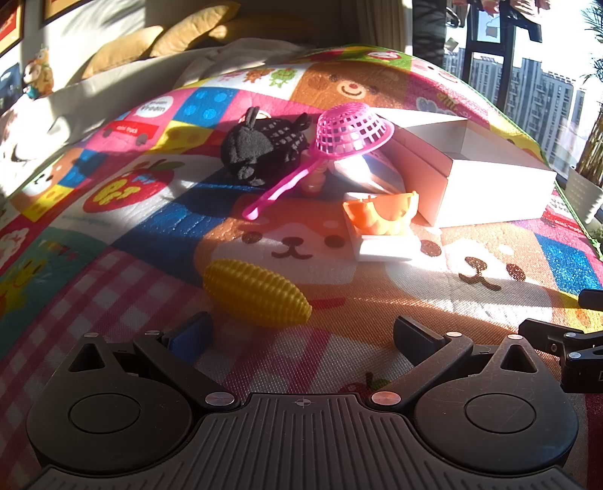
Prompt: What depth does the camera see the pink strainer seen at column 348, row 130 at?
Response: 21.9 cm

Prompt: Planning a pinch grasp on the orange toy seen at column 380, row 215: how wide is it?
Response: 3.0 cm

